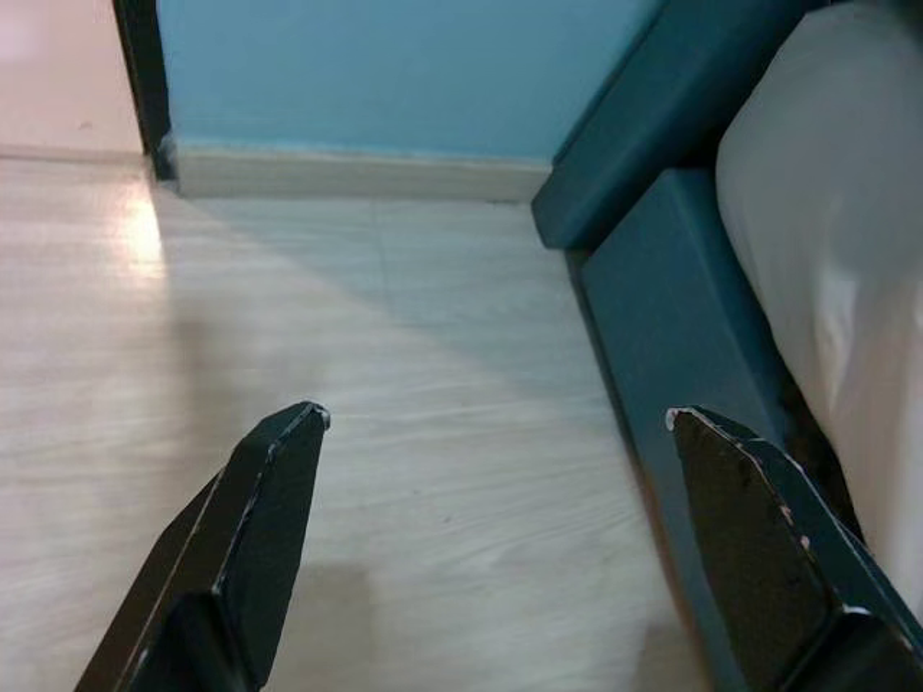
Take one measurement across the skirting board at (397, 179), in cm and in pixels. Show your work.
Actual size ≈ 45.5 cm
Endpoints: (178, 171), (540, 185)
Size in the image = √((540 − 178)² + (185 − 171)²) = 362 px
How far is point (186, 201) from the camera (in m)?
0.684
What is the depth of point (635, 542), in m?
0.679
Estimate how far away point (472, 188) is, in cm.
78.7
